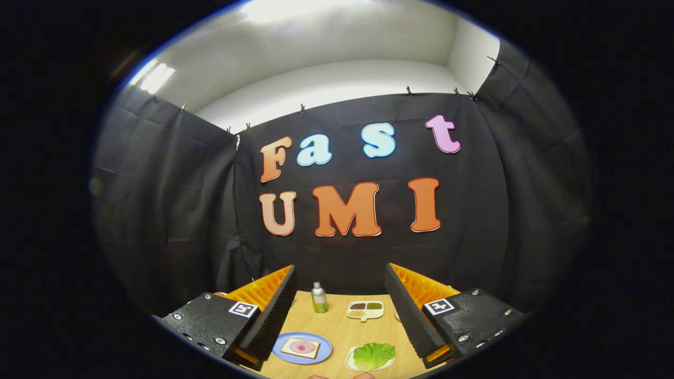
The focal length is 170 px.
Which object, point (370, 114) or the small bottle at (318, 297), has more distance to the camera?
point (370, 114)
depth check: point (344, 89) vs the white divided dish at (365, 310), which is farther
point (344, 89)
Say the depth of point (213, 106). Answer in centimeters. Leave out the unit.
208.4
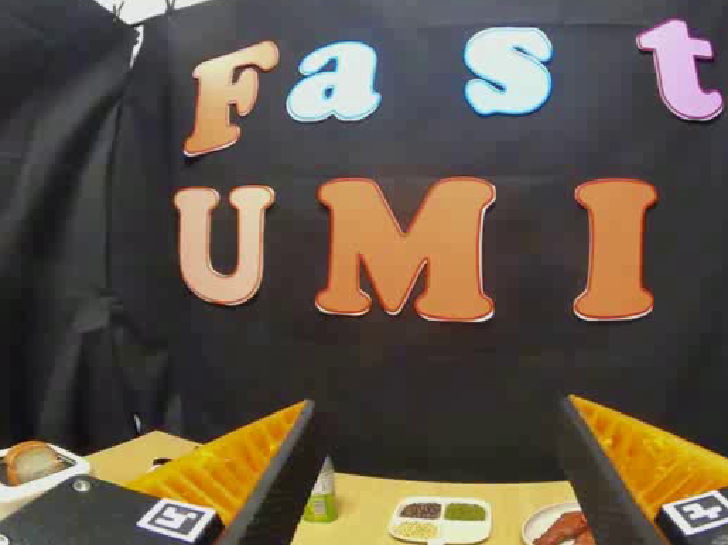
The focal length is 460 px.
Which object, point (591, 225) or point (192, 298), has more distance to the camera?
point (192, 298)
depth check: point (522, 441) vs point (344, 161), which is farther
point (344, 161)
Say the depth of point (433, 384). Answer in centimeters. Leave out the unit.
92.0
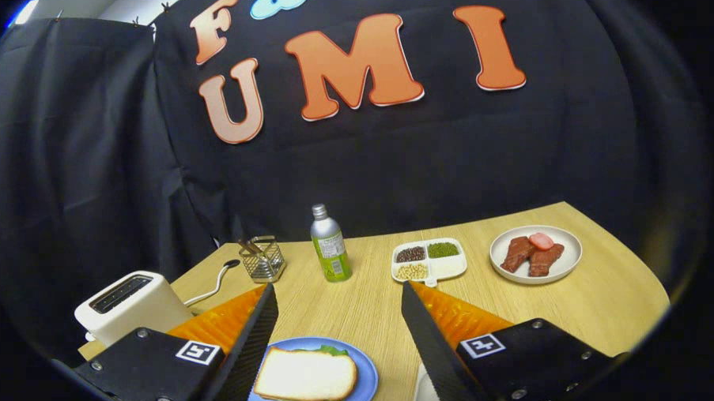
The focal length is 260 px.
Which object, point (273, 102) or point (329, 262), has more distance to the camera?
point (273, 102)
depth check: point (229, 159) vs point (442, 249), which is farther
point (229, 159)
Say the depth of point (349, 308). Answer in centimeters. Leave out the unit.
46.8
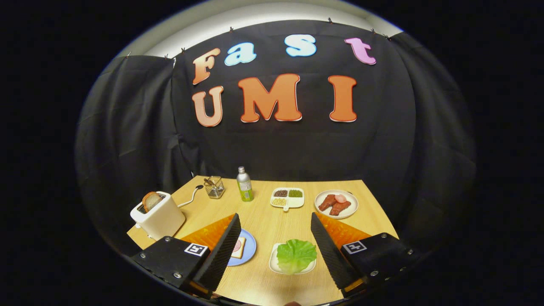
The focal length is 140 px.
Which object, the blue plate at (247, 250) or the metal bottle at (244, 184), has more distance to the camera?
metal bottle
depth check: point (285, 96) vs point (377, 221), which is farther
point (285, 96)
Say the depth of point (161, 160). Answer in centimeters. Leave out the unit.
88.6
